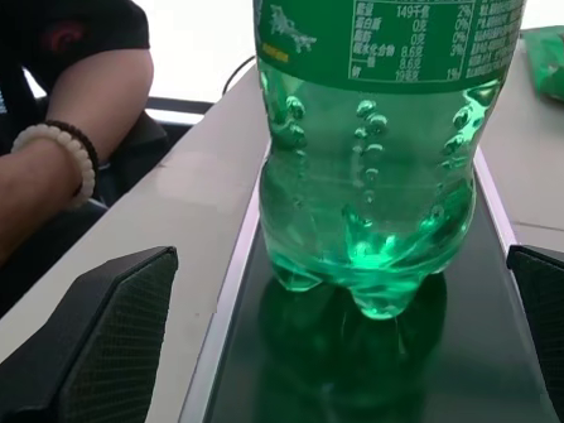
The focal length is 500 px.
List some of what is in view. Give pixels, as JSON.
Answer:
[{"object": "bottle", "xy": [380, 160]}]

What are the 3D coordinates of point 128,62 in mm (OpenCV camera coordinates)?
(-164, -159, 539)

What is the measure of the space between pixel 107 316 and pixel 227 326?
67 millimetres

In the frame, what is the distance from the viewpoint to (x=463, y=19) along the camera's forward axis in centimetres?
8.9

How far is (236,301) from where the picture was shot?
142mm

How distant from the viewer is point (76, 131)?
1.422 feet

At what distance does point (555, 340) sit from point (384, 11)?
0.213 feet

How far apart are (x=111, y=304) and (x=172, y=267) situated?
0.028m

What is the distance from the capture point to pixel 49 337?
0.066m

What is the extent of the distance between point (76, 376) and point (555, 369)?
0.077 m

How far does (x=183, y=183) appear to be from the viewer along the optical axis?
0.329 m

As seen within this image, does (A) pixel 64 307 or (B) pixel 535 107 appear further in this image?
(B) pixel 535 107

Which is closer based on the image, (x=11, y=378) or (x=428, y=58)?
(x=11, y=378)

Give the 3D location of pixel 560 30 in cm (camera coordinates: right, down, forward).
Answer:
(27.7, -18.0, 48.6)

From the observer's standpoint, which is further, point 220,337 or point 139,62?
point 139,62

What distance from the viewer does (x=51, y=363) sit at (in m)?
0.061

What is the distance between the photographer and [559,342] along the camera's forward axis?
0.083 meters

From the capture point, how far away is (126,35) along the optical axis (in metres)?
0.546
